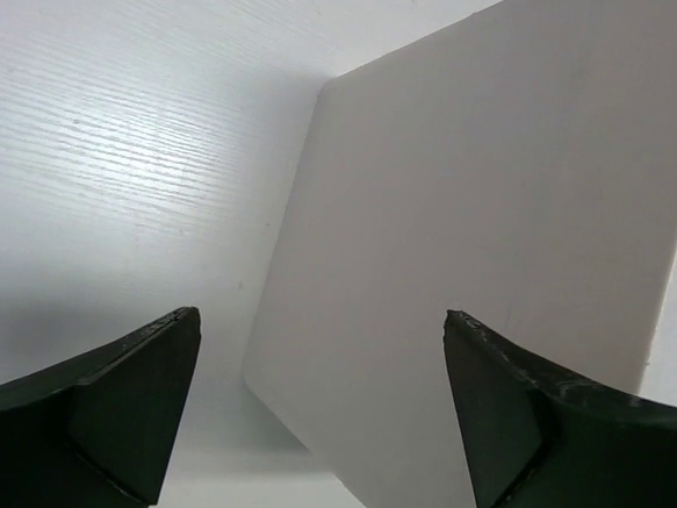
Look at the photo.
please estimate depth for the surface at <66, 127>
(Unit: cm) 28.7 cm
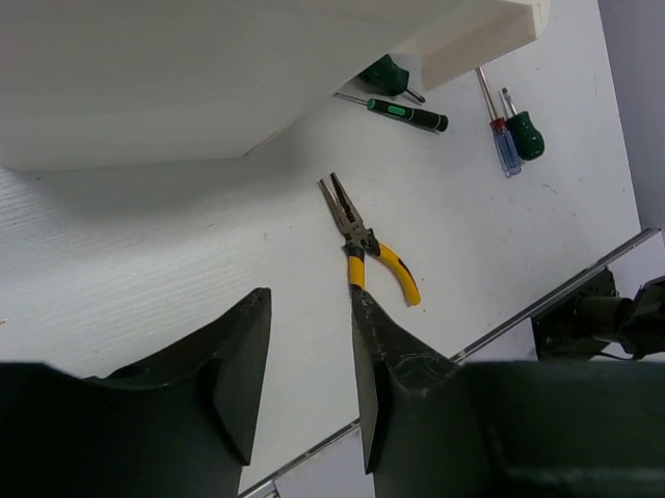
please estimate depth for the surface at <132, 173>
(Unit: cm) 31.2 cm
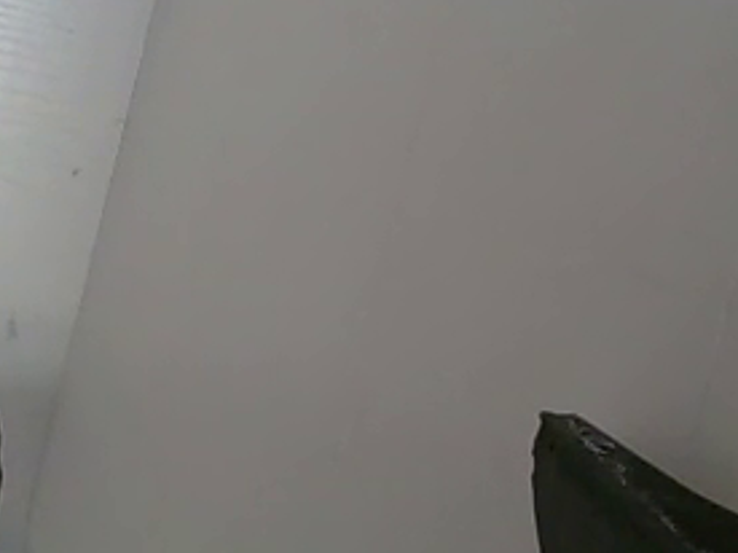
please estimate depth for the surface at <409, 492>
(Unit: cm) 18.1 cm
